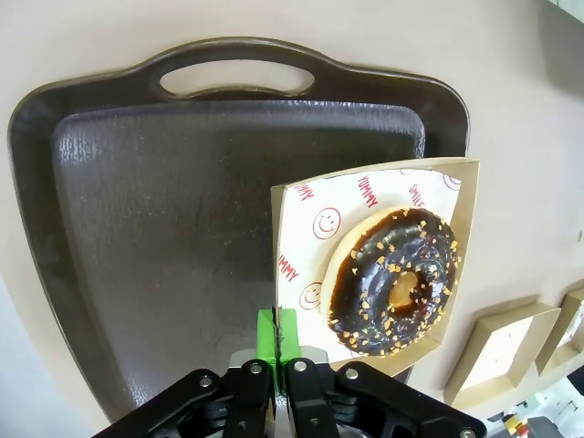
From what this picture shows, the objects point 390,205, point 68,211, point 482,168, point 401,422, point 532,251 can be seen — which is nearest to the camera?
point 401,422

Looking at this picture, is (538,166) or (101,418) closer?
(538,166)

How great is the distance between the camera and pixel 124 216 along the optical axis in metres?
0.197

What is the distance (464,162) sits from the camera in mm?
171

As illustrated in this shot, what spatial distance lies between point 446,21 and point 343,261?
179 mm

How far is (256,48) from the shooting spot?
5.61 inches

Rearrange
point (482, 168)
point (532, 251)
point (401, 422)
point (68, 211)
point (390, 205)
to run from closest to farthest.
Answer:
1. point (401, 422)
2. point (390, 205)
3. point (68, 211)
4. point (482, 168)
5. point (532, 251)

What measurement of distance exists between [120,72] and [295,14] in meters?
0.104

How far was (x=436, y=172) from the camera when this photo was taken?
16.6 cm

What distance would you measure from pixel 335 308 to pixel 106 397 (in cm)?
23.8

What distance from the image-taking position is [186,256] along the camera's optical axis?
215 millimetres

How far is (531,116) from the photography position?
0.216 m

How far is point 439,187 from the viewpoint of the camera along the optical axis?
0.172 m

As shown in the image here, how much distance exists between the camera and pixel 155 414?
0.078m

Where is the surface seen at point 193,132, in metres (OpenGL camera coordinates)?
(-0.058, 0.054, -0.185)

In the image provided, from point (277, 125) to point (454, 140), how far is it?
0.113 metres

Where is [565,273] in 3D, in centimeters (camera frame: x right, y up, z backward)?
(34.2, -6.3, -30.7)

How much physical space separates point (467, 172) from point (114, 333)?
0.281 metres

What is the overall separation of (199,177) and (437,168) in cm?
13.9

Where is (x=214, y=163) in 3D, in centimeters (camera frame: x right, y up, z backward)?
(-4.6, 3.6, -19.5)

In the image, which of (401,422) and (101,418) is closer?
(401,422)

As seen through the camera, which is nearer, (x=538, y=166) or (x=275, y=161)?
(x=275, y=161)

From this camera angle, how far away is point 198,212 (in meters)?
0.205
